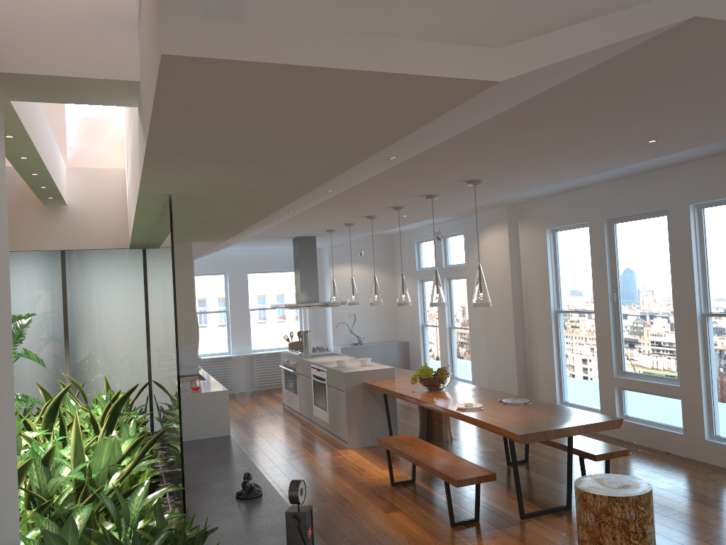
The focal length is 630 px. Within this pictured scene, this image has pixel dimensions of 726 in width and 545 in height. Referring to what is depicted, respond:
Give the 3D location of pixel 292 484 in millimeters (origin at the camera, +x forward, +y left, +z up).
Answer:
(2649, 297, -892)

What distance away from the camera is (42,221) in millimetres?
6150

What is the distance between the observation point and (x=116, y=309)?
6443mm

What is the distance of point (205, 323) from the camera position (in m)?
11.2

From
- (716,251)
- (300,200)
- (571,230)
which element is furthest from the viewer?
(571,230)

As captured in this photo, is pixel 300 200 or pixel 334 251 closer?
pixel 300 200

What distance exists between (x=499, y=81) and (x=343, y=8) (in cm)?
46

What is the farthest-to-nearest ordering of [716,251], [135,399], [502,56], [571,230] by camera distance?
[571,230] > [135,399] > [716,251] > [502,56]

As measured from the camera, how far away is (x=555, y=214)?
746 cm

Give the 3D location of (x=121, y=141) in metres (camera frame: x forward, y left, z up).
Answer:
(6.63, 2.55, 1.38)

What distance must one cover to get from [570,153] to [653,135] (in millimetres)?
537

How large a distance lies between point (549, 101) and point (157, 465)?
4.27 m

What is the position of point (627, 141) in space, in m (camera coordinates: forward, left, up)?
(3.78, -1.59, 0.79)

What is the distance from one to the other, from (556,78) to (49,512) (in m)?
3.10

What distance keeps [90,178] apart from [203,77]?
5.34 metres

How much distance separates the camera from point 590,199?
689 centimetres

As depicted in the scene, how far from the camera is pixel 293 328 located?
11.7m

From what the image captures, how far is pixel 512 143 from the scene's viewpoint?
3.67 meters

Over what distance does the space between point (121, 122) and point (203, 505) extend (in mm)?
4278

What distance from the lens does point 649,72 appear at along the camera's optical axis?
2506 mm

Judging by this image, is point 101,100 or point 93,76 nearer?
point 93,76

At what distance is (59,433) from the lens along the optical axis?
14.5 feet
